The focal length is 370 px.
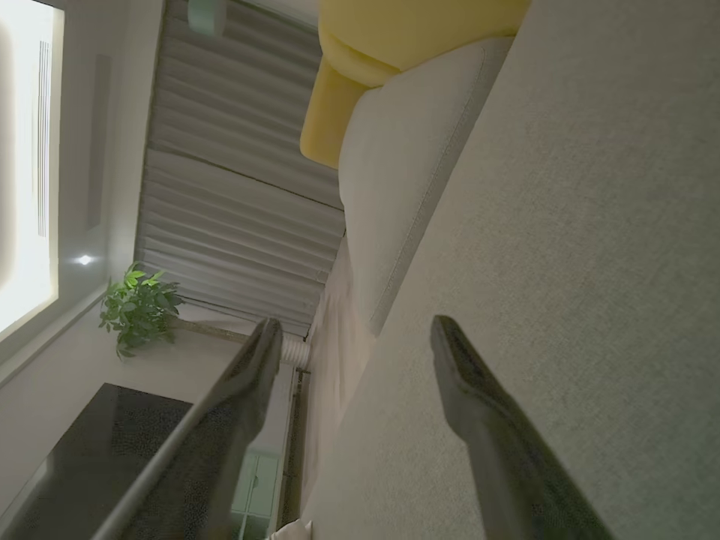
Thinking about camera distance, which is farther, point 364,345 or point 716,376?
point 364,345

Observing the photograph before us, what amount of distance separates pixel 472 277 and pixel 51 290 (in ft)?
13.187

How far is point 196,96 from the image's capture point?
3.527 meters

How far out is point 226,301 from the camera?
14.171 feet

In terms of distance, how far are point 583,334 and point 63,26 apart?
11.897 ft

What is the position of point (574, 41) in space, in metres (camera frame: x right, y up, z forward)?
(0.145, 0.154, 0.259)

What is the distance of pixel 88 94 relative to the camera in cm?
304.4

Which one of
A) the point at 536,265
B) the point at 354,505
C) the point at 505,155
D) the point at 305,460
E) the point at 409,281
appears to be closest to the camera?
the point at 536,265

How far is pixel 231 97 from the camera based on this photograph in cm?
355.1

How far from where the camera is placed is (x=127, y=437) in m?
2.453

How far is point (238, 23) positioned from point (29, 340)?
10.827ft

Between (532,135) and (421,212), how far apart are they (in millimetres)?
365

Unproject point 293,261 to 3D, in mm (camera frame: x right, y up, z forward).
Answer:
(-755, 95, 4199)

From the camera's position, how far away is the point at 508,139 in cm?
30.1

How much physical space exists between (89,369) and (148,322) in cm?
61.1

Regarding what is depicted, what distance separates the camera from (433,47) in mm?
899

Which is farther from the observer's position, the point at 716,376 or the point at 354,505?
the point at 354,505

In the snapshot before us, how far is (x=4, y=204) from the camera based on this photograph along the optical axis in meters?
2.549

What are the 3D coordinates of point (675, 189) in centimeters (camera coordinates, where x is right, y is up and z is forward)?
(13.0, 3.3, 15.4)

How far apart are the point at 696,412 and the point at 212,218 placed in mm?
4229

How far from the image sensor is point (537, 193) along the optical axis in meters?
0.238

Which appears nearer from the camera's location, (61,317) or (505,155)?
(505,155)

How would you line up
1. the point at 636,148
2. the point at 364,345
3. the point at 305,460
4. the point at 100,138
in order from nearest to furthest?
the point at 636,148
the point at 364,345
the point at 305,460
the point at 100,138
